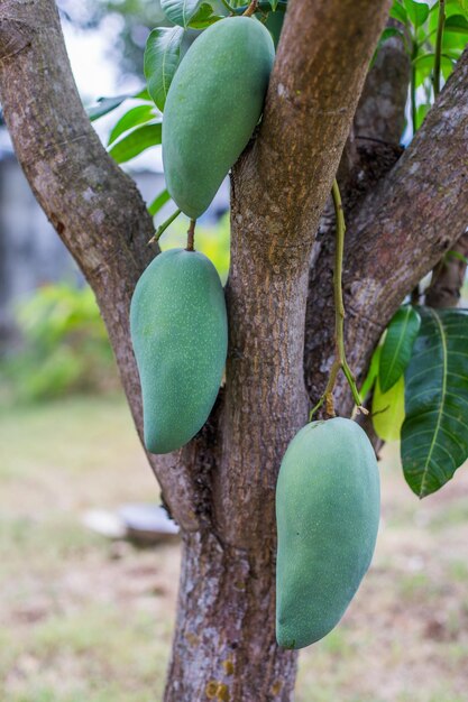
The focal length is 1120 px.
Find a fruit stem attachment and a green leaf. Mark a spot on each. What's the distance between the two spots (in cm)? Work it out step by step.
Fruit stem attachment: pixel (338, 320), depth: about 74.6 cm
Green leaf: pixel (397, 345), depth: about 84.8 cm
Gap across the image: about 5.7 cm
Depth gap = 84.8 - 74.6 = 10.2 cm
Distance = sqrt(gap across the image^2 + depth gap^2) = sqrt(5.7^2 + 10.2^2) = 11.7 cm
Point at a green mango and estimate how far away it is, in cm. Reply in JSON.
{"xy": [323, 527], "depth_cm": 68.6}
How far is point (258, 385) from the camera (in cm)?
78.5
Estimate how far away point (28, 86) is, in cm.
80.7
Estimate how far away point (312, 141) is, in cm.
67.2
